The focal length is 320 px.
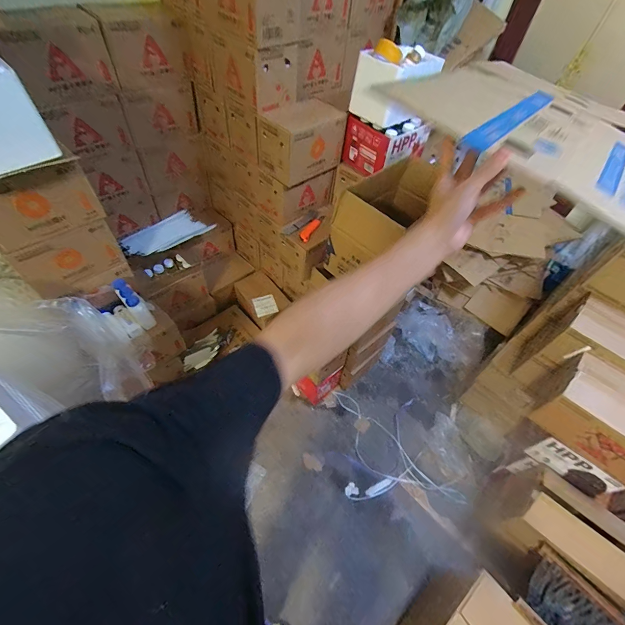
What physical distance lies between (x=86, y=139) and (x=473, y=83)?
3.881ft

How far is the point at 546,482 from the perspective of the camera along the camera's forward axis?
1023 millimetres

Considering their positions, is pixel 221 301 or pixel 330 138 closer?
pixel 330 138

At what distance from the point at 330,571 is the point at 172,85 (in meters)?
1.90

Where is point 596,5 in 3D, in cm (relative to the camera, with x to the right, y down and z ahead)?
(126.3, -136.8, 140.4)

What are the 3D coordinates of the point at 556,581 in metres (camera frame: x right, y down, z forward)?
(0.727, 0.802, 0.938)

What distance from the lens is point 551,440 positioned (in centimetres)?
104.3

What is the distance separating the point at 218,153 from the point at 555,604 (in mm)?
1909

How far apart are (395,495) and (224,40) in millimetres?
1787

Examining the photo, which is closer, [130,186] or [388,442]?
[130,186]

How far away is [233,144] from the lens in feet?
4.13

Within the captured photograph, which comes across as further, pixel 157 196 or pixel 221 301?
pixel 221 301

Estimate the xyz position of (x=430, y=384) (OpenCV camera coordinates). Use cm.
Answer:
(62.8, 38.4, 167.8)

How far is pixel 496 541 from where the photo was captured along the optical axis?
1041mm

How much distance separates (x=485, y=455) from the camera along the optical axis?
4.800 ft

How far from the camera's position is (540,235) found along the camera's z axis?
162.5cm

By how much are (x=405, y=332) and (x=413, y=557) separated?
39.27 inches

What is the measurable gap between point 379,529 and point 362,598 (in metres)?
0.23

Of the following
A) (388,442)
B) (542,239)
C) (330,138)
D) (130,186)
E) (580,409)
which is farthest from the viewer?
(542,239)

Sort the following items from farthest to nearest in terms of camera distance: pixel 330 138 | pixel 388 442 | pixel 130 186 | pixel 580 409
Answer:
pixel 388 442
pixel 130 186
pixel 330 138
pixel 580 409

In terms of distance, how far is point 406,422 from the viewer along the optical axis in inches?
59.57

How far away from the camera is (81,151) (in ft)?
3.50

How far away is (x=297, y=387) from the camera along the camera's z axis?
1.56m
